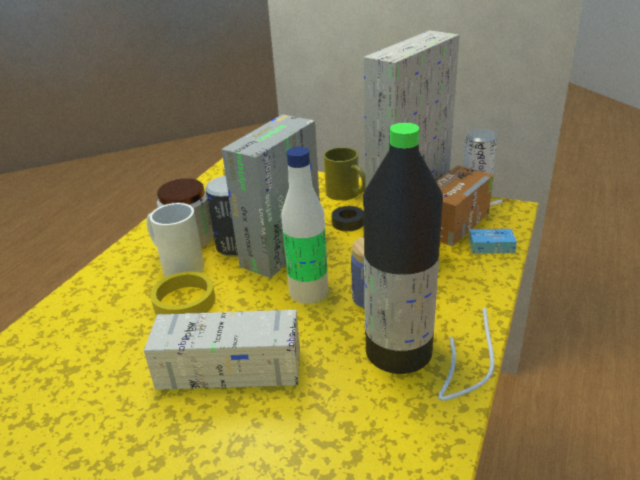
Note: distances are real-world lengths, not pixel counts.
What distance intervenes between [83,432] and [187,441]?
5.03 inches

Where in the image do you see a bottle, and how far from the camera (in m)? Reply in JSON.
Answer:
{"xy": [401, 256], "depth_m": 0.644}

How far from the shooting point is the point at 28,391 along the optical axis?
750 millimetres

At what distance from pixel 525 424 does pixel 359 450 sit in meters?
1.068

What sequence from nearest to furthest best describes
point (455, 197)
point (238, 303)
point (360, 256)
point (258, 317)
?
1. point (258, 317)
2. point (360, 256)
3. point (238, 303)
4. point (455, 197)

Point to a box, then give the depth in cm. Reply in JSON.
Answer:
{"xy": [463, 202], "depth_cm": 95.1}

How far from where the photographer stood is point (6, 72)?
2.849 meters

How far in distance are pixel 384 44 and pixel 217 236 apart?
0.666 m

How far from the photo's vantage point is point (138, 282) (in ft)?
3.075

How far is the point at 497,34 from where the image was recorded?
1243 millimetres

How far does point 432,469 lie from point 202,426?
0.266m

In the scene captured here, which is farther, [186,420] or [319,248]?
[319,248]

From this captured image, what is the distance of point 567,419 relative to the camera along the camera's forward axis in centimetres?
156.3

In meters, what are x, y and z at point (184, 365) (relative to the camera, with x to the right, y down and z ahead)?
(-0.165, 0.153, 0.717)

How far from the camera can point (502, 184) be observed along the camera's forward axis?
1414 millimetres

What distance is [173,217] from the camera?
94.6cm

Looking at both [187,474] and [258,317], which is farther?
[258,317]

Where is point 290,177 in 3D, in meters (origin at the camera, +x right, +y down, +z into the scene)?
(-0.039, -0.083, 0.780)

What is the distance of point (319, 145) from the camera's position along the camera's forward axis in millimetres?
1562
